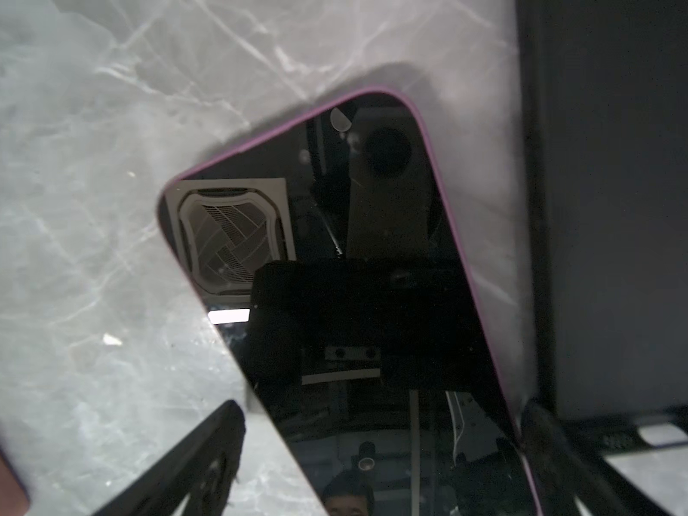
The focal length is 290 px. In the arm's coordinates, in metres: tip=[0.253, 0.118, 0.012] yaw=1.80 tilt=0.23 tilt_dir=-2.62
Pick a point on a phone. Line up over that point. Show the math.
Phone: at (309, 228)
Spot straight below the gripper: (375, 413)
Error right in the picture ≈ -0.019 m
Error up in the picture ≈ 0.057 m
Picture right, in the arm's axes = (cos(yaw), sin(yaw)) = (cos(1.80), sin(1.80)) = (-0.227, 0.974)
Picture up, in the arm's axes = (-sin(yaw), cos(yaw)) = (-0.974, -0.227)
Move = error right * picture right + error up * picture up = -0.019 * (-0.227, 0.974) + 0.057 * (-0.974, -0.227) = (-0.051, -0.031) m
New position = tip + move = (0.253, 0.118) + (-0.051, -0.031) = (0.202, 0.087) m
Length of the move = sqrt((-0.051)^2 + (-0.031)^2) = 0.060 m
Lined up already (within 0.02 m)? 0.060 >= 0.02, so no
